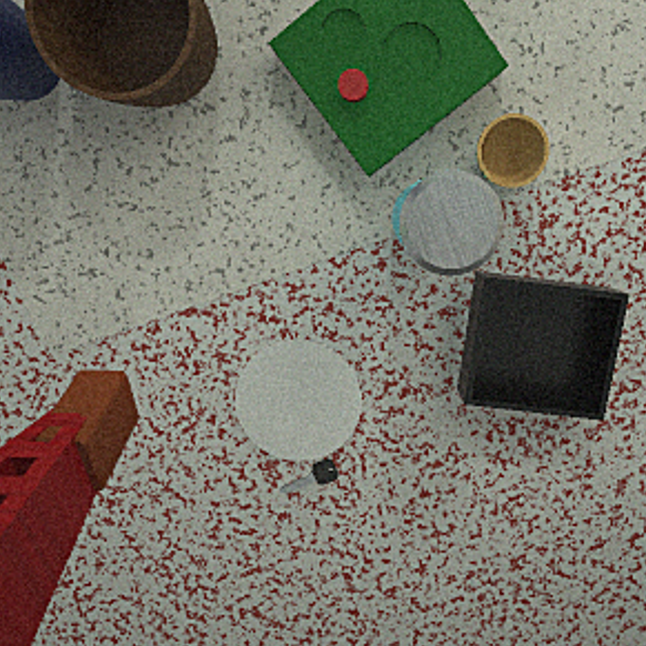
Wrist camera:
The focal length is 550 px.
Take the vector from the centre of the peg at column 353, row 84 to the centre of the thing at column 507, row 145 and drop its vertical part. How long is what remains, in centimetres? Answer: 11.3 cm.
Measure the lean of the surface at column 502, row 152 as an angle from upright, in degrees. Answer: 90°.
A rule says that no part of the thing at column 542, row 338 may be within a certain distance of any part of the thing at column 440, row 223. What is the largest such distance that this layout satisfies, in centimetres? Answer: 2.7 cm.
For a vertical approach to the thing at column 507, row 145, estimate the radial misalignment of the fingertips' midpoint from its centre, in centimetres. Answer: 11.3 cm.
